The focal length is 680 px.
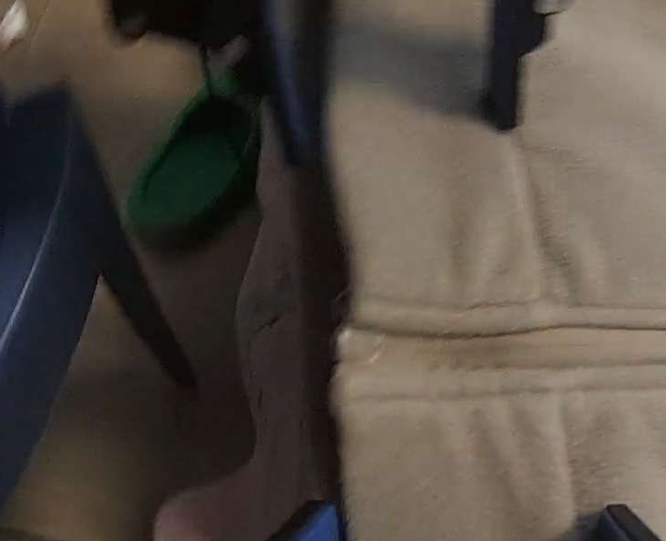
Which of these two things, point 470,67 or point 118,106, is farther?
point 118,106

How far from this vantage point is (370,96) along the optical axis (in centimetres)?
18.8

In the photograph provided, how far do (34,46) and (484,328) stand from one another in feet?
3.239

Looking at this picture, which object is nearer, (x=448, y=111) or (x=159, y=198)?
(x=448, y=111)

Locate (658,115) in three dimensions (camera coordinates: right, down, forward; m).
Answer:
(0.107, -0.055, 0.210)

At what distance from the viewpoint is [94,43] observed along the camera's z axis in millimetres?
938

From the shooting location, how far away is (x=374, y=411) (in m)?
0.152

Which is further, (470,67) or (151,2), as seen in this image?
(470,67)

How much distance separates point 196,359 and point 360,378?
54.6 centimetres

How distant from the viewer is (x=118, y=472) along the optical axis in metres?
0.618

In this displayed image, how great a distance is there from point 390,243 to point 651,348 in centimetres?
7.5

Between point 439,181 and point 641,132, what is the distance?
0.253 ft

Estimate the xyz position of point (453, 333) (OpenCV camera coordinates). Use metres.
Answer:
(0.028, 0.015, 0.160)

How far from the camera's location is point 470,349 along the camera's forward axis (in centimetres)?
16.0

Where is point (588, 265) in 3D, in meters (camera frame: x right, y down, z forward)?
(0.068, -0.002, 0.175)

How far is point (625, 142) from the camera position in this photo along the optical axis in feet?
0.657

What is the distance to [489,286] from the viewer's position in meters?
0.166

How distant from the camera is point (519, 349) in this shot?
0.531 feet

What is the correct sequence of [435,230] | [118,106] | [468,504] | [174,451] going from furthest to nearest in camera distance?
[118,106] → [174,451] → [435,230] → [468,504]

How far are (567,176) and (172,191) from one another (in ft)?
1.996

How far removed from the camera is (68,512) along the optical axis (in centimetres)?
59.8

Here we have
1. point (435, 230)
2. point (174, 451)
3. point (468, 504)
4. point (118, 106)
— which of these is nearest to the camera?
point (468, 504)

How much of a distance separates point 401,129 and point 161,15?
7.3 centimetres
